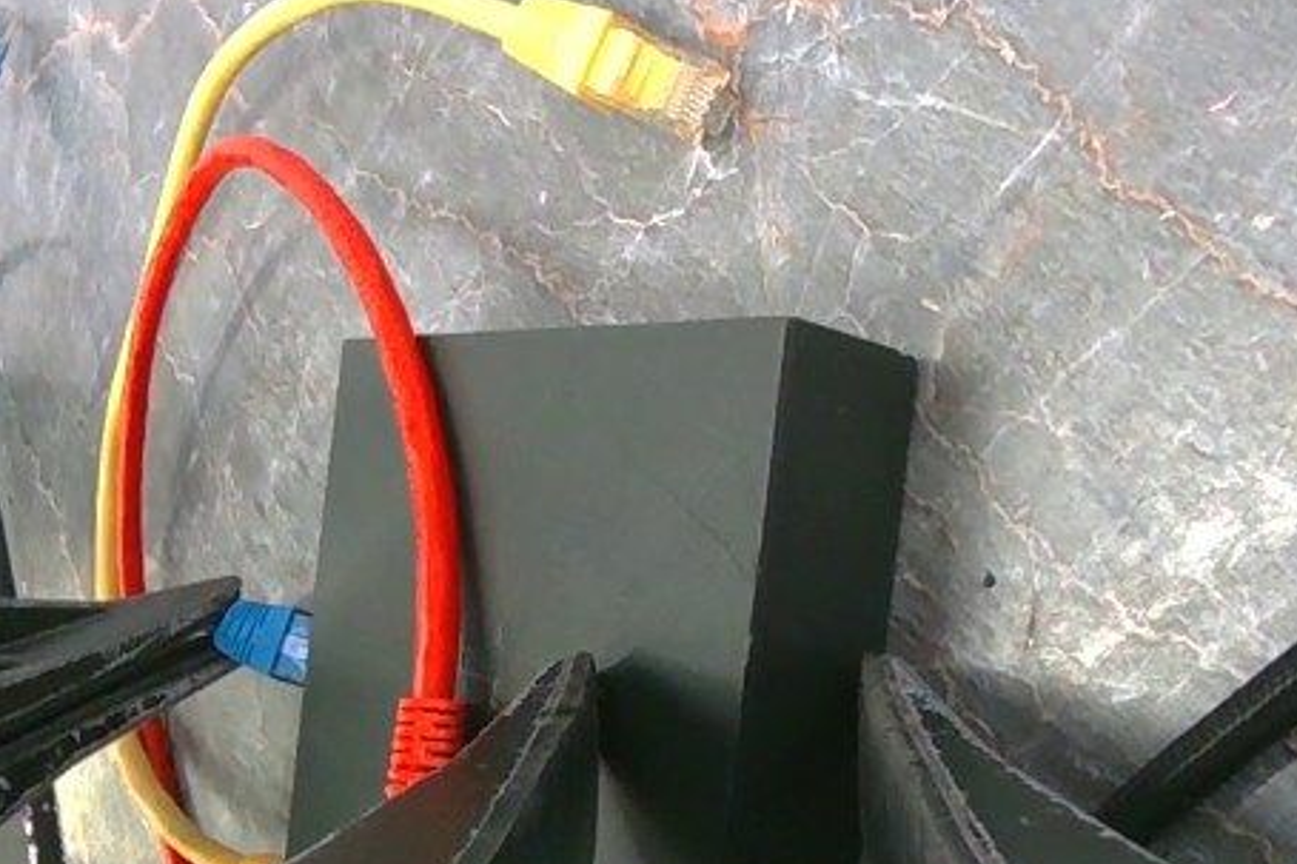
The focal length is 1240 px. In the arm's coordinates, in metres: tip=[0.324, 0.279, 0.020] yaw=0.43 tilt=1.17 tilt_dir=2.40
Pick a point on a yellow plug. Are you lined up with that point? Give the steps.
Yellow plug: at (574, 38)
Where the gripper would land if lowered vertically: (731, 682)
Gap right in the picture ≈ -0.036 m
Gap up in the picture ≈ 0.098 m
Picture right, in the arm's axes = (cos(yaw), sin(yaw)) = (cos(0.43), sin(0.43)) = (0.909, 0.417)
Picture up, in the arm's axes = (-sin(yaw), cos(yaw)) = (-0.417, 0.909)
Move = gap right · picture right + gap up · picture up = -0.036 · (0.909, 0.417) + 0.098 · (-0.417, 0.909) = (-0.074, 0.074) m
Goal = tip + move = (0.324, 0.279) + (-0.074, 0.074) = (0.250, 0.353) m
Distance to move = √((-0.074)² + 0.074²) = 0.105 m
Lined up (within 0.02 m)? 0.105 ≥ 0.02, so no
